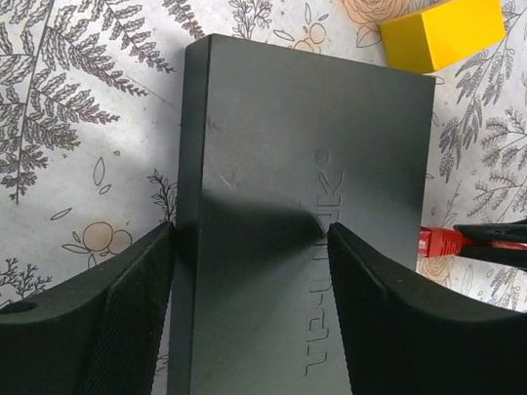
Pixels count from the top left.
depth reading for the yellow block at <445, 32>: 17.3 cm
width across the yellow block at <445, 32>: 2.5 cm
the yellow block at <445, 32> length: 5.6 cm
